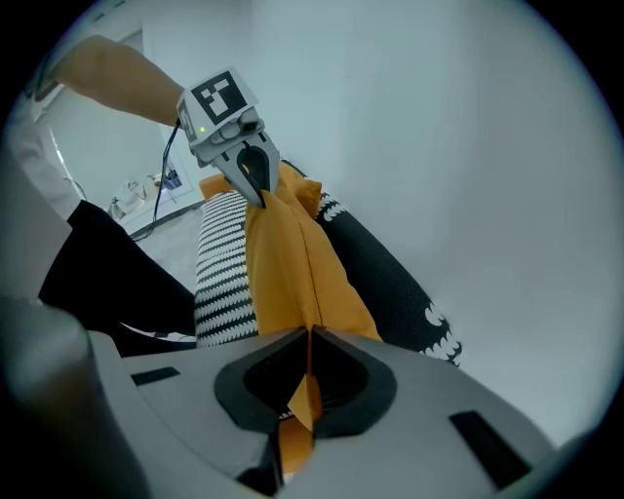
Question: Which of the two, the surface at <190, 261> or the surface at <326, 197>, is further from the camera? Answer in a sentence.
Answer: Of the surface at <190, 261> and the surface at <326, 197>, the more remote from the camera is the surface at <190, 261>.

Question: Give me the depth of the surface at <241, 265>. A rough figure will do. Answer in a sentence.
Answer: The surface at <241, 265> appears at a camera distance of 642 millimeters.

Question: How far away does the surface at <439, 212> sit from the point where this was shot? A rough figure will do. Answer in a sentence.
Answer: The surface at <439, 212> has a depth from the camera of 220 millimeters.

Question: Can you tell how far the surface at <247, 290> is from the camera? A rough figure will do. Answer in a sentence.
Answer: From the lens, the surface at <247, 290> is about 562 millimeters away.

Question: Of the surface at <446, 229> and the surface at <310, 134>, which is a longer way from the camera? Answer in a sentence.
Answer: Looking at the surface at <446, 229> and the surface at <310, 134>, the one further back is the surface at <310, 134>.

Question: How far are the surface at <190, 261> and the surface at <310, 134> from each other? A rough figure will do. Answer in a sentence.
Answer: Measured in 3D, the distance from the surface at <190, 261> to the surface at <310, 134> is 1409 millimeters.

